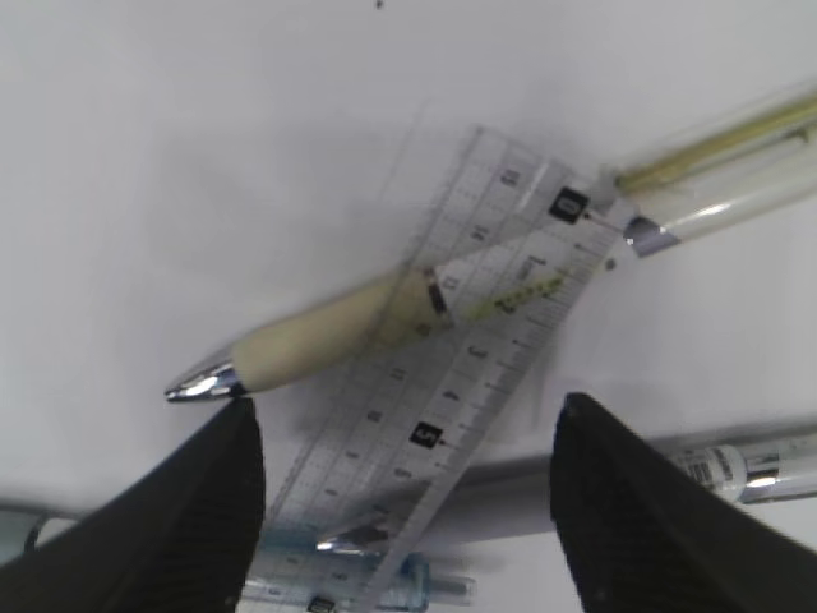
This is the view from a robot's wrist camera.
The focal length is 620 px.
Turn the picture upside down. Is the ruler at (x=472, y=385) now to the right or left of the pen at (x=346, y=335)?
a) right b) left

b

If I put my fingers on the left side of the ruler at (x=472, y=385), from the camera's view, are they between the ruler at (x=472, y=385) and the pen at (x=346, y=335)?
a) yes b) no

a

